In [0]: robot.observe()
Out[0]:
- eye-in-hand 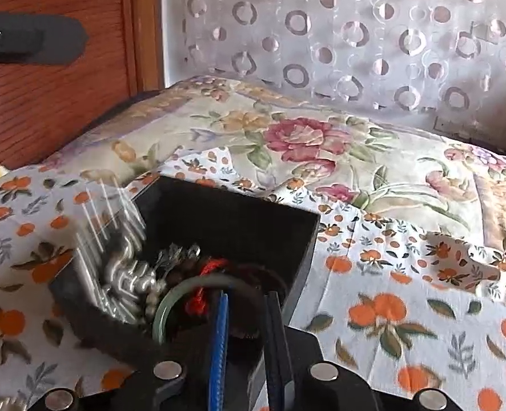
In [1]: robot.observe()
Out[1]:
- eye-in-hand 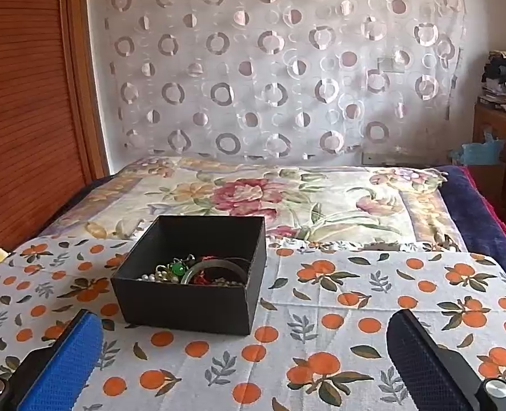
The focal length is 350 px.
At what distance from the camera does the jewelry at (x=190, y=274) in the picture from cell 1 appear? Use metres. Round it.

Close to 0.3 meters.

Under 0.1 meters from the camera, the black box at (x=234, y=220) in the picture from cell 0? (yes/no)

No.

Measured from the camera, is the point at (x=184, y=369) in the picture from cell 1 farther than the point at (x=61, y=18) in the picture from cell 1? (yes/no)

No.

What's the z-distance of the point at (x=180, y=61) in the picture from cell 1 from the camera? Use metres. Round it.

The depth is 2.1 meters.

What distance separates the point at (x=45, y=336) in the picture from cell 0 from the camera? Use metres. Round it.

The point at (x=45, y=336) in the picture from cell 0 sits about 0.2 meters away.

